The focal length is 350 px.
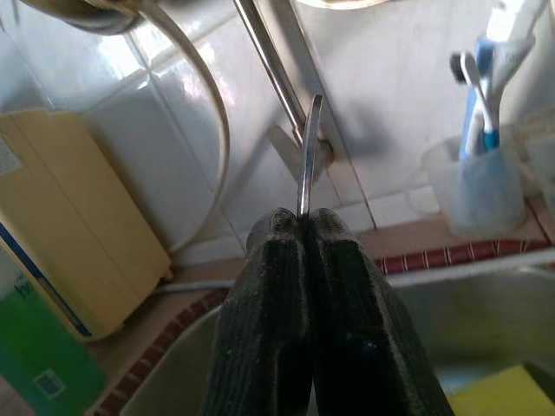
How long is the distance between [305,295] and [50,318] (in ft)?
1.186

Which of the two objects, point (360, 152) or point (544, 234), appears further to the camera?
point (360, 152)

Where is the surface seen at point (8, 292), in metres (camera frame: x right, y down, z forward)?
(-0.237, 0.079, 0.307)

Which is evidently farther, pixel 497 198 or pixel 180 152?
pixel 180 152

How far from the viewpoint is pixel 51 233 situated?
383 mm

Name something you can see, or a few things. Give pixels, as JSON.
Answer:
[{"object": "fork handle", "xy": [306, 164]}]

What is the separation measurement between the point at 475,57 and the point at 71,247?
429mm

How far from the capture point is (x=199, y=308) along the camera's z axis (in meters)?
0.428

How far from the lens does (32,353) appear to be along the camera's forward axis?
0.313m

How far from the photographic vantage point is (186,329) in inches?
16.20

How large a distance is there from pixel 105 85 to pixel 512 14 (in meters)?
0.445

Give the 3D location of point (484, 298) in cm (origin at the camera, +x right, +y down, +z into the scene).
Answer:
(17.5, 8.1, 29.4)

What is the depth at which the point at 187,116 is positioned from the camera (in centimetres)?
43.2

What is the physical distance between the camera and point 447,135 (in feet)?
1.099

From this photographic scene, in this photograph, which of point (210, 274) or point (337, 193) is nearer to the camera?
point (337, 193)

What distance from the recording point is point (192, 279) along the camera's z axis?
491 mm

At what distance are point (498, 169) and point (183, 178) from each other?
36.4cm

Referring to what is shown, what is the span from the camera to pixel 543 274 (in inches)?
10.15
